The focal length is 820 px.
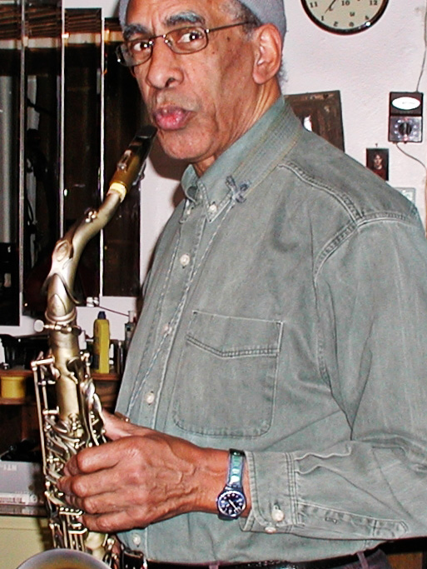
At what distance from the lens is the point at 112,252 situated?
298 centimetres

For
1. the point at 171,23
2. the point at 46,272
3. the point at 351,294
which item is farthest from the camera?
the point at 46,272

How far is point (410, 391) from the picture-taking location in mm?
1034

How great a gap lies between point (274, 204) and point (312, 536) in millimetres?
487

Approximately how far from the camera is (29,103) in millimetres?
3000

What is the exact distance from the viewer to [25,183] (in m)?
2.99

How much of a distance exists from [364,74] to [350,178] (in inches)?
71.4

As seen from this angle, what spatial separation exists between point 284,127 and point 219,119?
0.35 ft

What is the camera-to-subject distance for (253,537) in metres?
1.15

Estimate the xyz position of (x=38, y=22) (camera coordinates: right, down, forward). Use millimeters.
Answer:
(-630, -942, 2995)

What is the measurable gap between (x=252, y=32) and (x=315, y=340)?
0.54 metres

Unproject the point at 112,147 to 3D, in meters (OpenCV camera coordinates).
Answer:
(-0.36, -0.49, 2.96)

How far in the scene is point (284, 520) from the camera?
1077mm

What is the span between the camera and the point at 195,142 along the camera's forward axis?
1.34 metres

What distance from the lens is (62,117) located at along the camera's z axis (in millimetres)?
2990

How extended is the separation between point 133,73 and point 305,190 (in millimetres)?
430

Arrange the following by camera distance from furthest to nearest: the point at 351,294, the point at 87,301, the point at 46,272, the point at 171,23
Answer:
1. the point at 46,272
2. the point at 87,301
3. the point at 171,23
4. the point at 351,294

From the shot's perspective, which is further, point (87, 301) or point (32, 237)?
point (32, 237)

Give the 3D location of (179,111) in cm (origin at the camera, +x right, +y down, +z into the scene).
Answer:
(-5, -28, 132)

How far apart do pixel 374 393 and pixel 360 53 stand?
2.08 m

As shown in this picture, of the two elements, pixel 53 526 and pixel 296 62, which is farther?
pixel 296 62

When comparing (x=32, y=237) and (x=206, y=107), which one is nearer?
(x=206, y=107)

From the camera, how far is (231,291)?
1.22 meters
